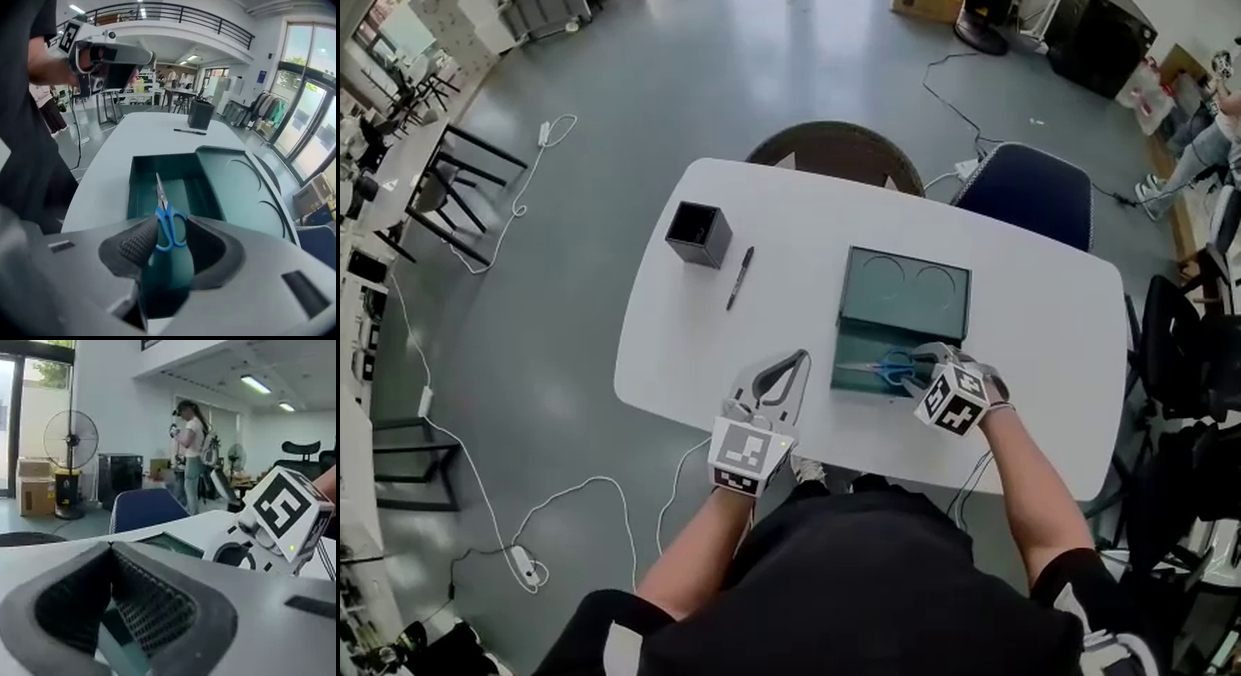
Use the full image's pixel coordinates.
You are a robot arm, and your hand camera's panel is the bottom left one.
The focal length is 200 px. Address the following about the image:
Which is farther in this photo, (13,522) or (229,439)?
(229,439)

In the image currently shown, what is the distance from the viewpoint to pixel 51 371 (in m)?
2.510

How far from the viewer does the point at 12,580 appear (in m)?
0.337

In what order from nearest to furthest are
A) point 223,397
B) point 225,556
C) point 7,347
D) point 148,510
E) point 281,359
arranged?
point 225,556 < point 148,510 < point 7,347 < point 281,359 < point 223,397

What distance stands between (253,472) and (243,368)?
4.244 m

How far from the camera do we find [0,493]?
2.658 meters

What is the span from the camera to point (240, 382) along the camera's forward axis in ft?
13.922

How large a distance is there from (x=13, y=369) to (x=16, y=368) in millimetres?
52

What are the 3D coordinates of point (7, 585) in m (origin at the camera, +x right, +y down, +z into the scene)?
(-0.293, 0.177, 0.317)

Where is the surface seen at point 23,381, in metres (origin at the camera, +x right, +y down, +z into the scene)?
(-2.353, -2.011, 2.233)

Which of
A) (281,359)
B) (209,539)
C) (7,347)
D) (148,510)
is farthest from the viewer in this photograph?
(281,359)

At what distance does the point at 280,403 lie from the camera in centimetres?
537.4

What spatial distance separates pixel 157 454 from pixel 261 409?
176.88 inches

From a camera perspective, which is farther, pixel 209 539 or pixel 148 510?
pixel 148 510

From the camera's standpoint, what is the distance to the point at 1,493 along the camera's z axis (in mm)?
2674

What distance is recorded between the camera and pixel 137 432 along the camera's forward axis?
391.5 centimetres

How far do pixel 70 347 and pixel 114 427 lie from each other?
6.018 ft

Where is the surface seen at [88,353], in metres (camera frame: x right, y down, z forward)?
(-1.306, -2.733, 2.638)

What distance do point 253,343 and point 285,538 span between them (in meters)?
3.528

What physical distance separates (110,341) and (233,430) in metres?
5.122

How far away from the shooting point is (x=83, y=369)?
2.691m

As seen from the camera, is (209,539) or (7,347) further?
(7,347)

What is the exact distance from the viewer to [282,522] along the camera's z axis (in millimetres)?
231
